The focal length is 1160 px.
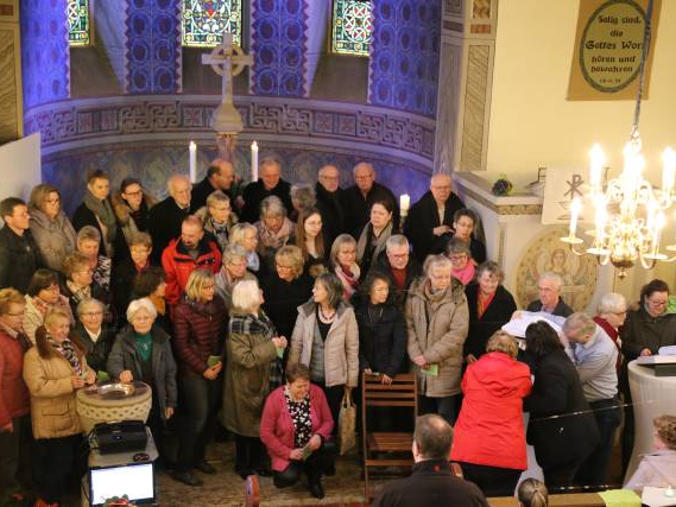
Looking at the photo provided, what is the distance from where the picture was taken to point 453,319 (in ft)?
25.6

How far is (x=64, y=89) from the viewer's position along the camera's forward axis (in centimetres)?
1224

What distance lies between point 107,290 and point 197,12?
6357mm

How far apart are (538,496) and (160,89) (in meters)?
9.07

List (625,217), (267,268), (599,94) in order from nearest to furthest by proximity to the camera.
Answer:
(625,217) < (267,268) < (599,94)

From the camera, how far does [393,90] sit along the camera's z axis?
1297cm

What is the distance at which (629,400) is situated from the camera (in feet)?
26.8

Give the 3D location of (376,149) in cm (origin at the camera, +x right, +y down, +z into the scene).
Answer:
(43, -119, 1318)

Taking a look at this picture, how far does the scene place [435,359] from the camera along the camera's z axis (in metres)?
7.80

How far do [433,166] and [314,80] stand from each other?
277cm

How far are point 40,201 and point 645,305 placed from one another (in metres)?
4.31

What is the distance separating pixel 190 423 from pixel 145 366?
24.3 inches

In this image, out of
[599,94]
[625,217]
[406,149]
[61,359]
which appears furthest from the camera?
[406,149]

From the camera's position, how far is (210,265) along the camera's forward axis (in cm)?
813

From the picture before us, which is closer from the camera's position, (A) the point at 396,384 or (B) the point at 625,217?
(B) the point at 625,217

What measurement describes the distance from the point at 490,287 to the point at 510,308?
207 mm

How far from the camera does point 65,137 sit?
1228cm

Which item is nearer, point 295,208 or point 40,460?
point 40,460

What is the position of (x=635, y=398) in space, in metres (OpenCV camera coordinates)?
(2.05, 1.00, 7.99)

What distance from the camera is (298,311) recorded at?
771 centimetres

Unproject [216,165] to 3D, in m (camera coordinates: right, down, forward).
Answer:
(-1.00, -0.73, 9.60)

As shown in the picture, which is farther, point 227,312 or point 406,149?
point 406,149

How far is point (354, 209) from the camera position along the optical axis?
32.2 feet
